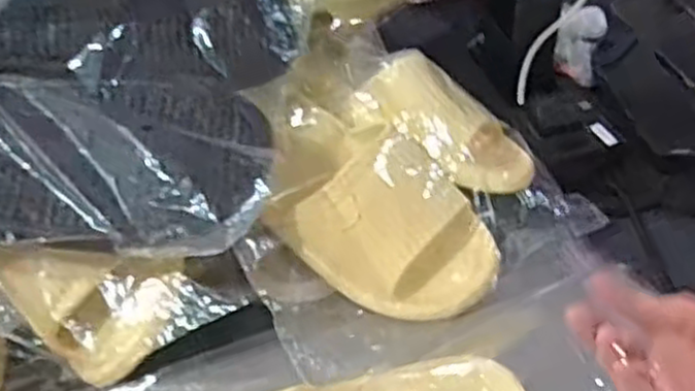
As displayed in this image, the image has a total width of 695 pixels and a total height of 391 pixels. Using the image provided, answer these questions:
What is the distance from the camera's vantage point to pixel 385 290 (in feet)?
1.684

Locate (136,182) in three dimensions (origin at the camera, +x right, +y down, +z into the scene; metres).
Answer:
(-0.116, -0.008, 0.451)

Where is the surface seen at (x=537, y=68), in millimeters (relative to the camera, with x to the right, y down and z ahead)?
(175, -116, 688)

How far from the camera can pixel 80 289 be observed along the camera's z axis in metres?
0.511

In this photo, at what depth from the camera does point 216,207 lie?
44.3 centimetres

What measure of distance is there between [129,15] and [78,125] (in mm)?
90

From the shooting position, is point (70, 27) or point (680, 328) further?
point (70, 27)

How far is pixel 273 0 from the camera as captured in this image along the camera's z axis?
0.542 m

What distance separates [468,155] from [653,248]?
0.168 meters

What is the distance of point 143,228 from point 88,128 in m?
0.072

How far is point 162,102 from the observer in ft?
1.624

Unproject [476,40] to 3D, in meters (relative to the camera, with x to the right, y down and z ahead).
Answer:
(0.127, -0.151, 0.736)

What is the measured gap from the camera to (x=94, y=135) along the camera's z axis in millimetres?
465

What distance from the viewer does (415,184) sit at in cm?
50.9

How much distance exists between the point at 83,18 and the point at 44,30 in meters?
0.024

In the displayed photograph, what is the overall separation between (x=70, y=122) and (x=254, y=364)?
0.184m

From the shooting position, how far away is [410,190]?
50.8cm

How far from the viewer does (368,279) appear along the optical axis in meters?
0.516

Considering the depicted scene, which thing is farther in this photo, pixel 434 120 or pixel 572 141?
pixel 572 141

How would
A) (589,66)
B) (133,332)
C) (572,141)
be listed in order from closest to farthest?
1. (133,332)
2. (572,141)
3. (589,66)

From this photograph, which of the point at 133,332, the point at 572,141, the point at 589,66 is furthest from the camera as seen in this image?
the point at 589,66

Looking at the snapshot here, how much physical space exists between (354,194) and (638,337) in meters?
0.200
